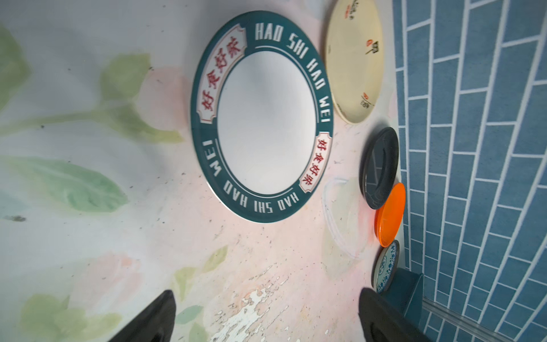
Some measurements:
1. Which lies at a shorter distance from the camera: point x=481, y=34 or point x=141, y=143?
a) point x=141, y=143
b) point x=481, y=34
a
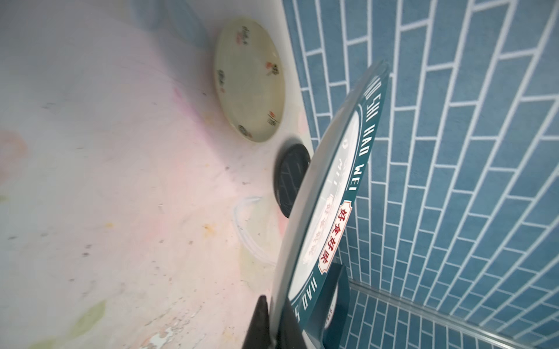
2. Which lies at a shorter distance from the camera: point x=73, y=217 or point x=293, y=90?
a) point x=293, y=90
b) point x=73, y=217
b
